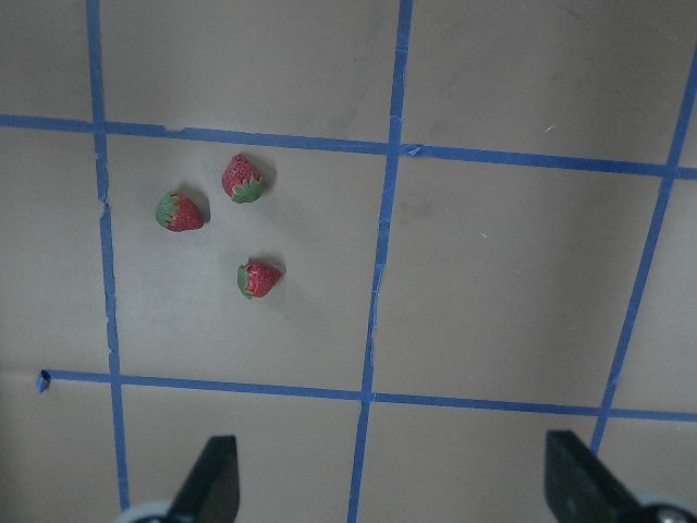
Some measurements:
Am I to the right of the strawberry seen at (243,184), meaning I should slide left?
Yes.
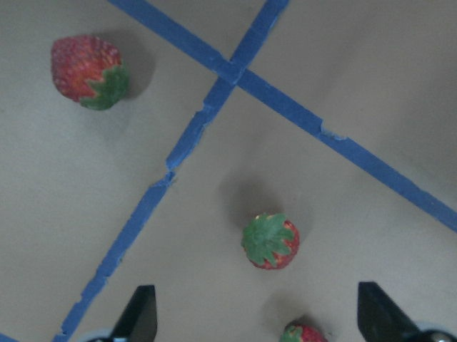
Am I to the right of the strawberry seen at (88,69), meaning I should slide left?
Yes.
